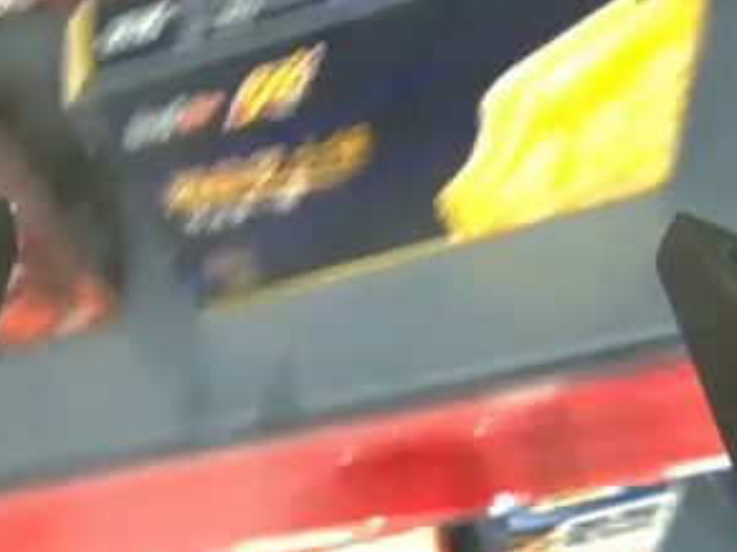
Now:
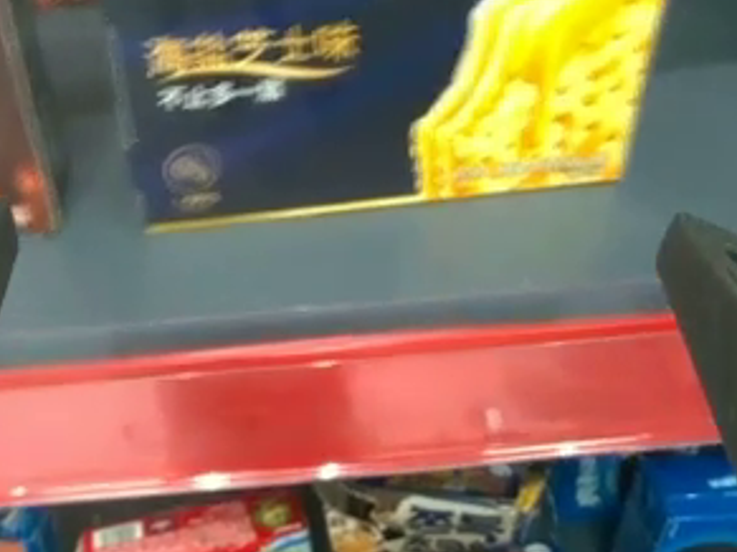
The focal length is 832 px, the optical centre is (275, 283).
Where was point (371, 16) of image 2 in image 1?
[383, 115]
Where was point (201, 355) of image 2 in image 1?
[268, 449]
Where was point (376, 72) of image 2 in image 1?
[395, 158]
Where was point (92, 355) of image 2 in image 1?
[173, 456]
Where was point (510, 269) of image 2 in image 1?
[551, 322]
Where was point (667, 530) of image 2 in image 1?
out of view
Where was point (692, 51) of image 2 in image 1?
out of view
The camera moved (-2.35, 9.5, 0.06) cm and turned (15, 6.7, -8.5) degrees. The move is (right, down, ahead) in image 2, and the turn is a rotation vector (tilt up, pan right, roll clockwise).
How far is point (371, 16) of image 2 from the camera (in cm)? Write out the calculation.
In image 1: (383, 115)
Lens distortion: small
With the camera's turn undone = (383, 115) rotated by (-15, -6.7, 8.5) degrees = (291, 345)
Shift in y = 345 - 16 = 329 px
Pixels from centre = 345 - 283 = 62 px
Depth = (focal length * move down - pixels from centre * move ahead) / shift = (832 * 9.5 - 62 * 0.06) / 329 = (7904 - 3.72) / 329 = 7900.28 / 329 = 24.0 cm
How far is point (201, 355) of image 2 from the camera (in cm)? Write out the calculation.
In image 1: (268, 449)
Lens distortion: small
With the camera's turn undone = (268, 449) rotated by (-15, -6.7, 8.5) degrees = (120, 685)
Shift in y = 685 - 355 = 330 px
Pixels from centre = 685 - 283 = 402 px
Depth = (focal length * move down - pixels from centre * move ahead) / shift = (832 * 9.5 - 402 * 0.06) / 330 = (7904 - 24.12) / 330 = 7879.88 / 330 = 23.9 cm
